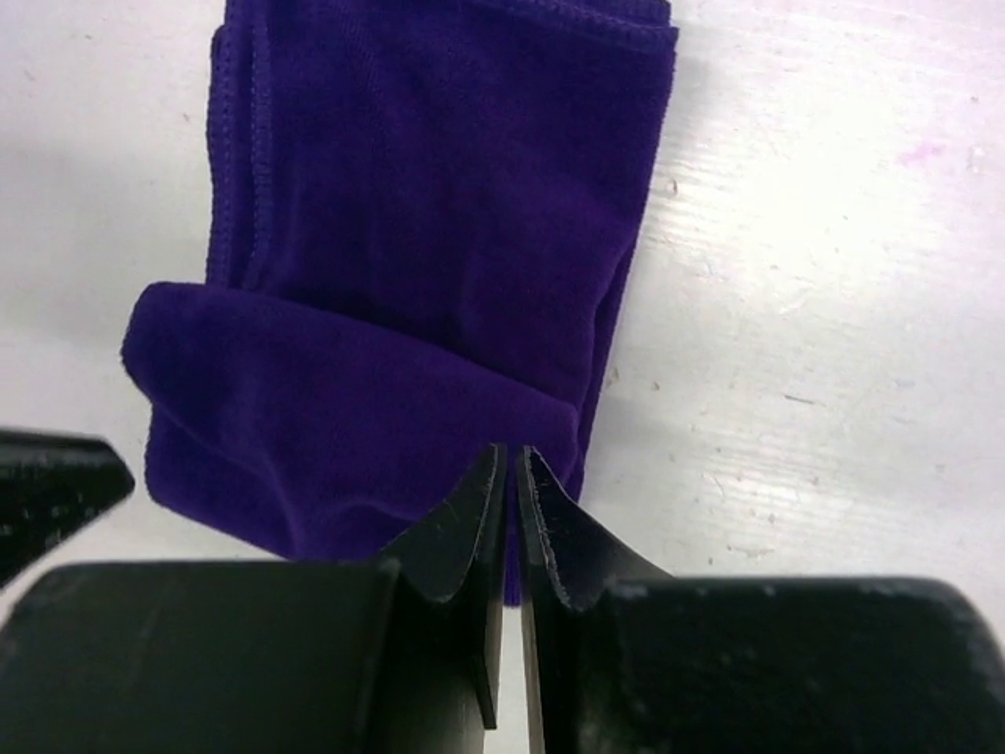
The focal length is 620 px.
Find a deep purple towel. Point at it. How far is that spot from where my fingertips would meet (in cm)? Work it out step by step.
Where the fingertips would meet: pixel (509, 461), depth ≈ 14.9 cm
Deep purple towel: pixel (431, 164), depth ≈ 19.2 cm
Forward = object depth - fingertip depth = 19.2 - 14.9 = 4.3 cm
Right of the fingertips ≈ -2.5 cm
Down from the fingertips ≈ -8.7 cm
Straight-line distance = sqrt(forward^2 + right^2 + down^2) = sqrt(4.3^2 + (-2.5)^2 + (-8.7)^2) = 10.0 cm
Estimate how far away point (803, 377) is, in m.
0.206
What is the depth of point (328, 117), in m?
0.194
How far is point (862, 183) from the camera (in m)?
0.191
